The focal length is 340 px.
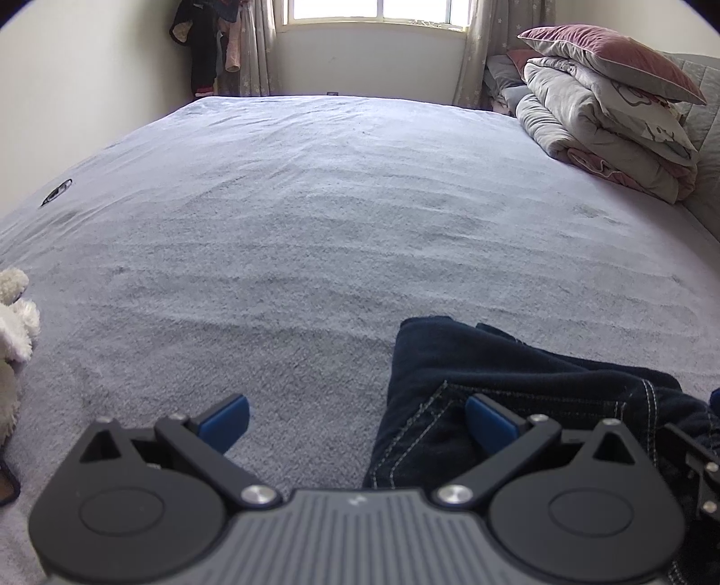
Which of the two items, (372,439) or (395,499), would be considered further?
(372,439)

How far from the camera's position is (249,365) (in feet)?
0.742

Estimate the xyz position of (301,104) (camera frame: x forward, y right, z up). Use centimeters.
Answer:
(105.3, -20.7, 78.9)

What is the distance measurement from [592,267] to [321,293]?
1.062ft

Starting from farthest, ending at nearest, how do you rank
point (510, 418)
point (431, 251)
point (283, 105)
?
point (283, 105), point (431, 251), point (510, 418)

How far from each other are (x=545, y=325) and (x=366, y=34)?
2.427 meters

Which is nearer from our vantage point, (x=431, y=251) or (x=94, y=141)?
(x=431, y=251)

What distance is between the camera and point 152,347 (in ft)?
0.750

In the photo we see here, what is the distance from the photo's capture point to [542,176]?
57.0cm

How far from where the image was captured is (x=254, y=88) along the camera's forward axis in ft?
6.105

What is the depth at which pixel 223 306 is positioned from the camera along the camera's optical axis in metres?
0.264

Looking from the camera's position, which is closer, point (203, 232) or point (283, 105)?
point (203, 232)

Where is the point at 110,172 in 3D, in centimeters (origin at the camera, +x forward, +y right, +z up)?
(58.4, -58.8, 34.6)

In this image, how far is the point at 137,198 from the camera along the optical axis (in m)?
0.445

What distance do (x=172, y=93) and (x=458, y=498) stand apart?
2558mm

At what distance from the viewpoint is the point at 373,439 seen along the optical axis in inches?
7.48

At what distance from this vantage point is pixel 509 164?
1.979ft

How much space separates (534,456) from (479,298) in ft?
0.746

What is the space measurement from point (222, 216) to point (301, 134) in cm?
42.0

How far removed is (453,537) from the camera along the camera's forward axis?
5.0cm

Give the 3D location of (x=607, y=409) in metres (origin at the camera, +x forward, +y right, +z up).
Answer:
(0.138, 0.134, -0.049)

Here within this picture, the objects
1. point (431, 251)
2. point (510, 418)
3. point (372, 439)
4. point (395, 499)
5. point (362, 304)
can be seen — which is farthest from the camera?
point (431, 251)

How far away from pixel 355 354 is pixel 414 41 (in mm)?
2437
